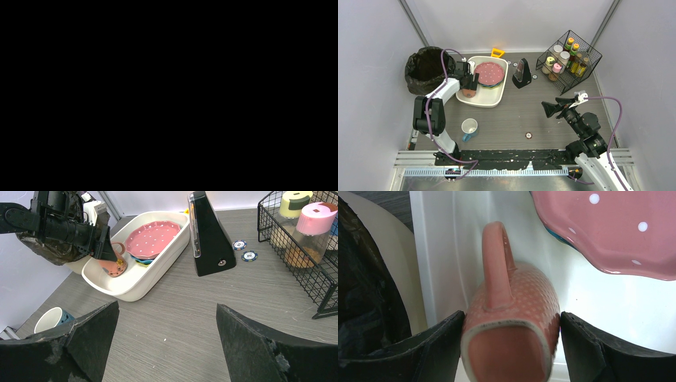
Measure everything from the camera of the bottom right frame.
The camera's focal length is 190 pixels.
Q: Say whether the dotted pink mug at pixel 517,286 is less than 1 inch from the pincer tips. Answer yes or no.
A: No.
